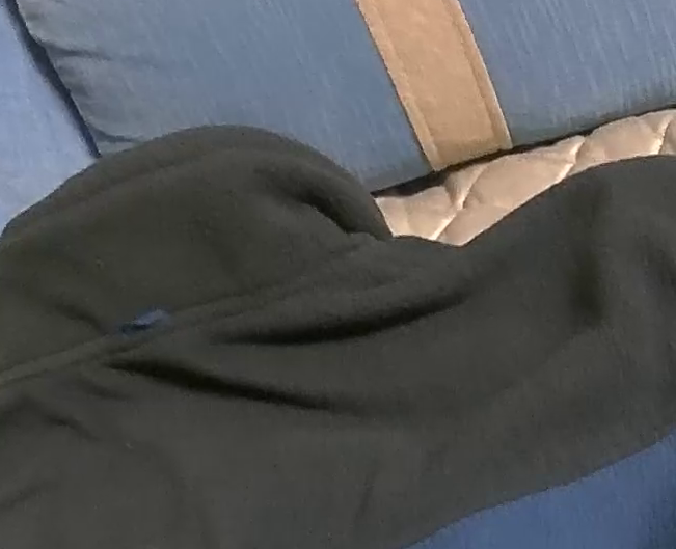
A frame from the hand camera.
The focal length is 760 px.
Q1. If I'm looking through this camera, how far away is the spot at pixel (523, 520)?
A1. approx. 203 mm

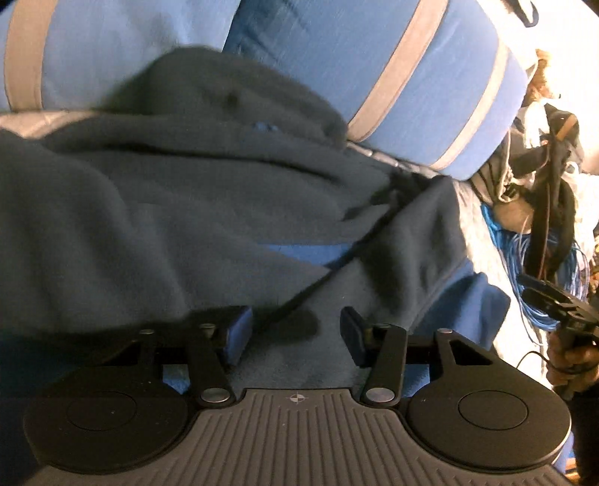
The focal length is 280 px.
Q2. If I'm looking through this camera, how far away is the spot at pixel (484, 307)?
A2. approx. 241 mm

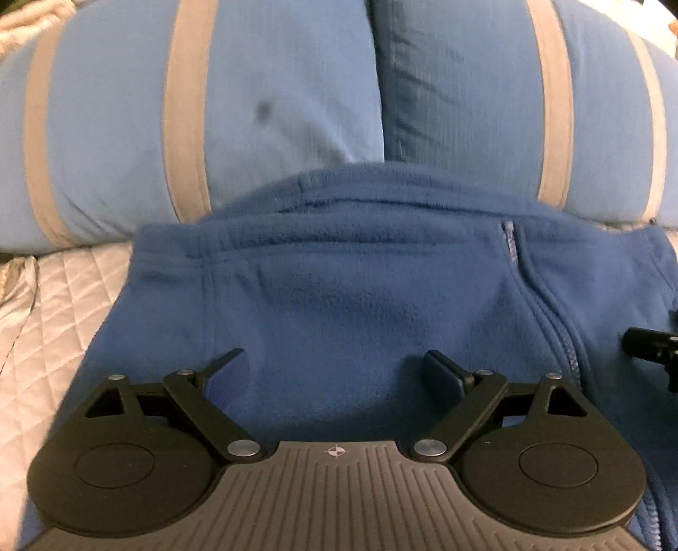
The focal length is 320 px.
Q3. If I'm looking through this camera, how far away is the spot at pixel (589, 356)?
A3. approx. 127 mm

